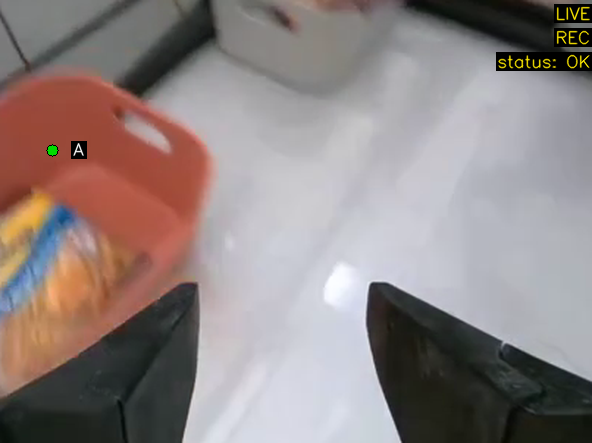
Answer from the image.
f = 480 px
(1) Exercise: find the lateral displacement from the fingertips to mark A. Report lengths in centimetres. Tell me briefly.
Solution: The lateral offset of mark A from the gripper fingertips is 14.2 cm left.
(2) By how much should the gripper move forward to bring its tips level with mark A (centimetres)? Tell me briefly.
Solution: The approach-axis offset between the TCP and mark A is 22.2 cm.
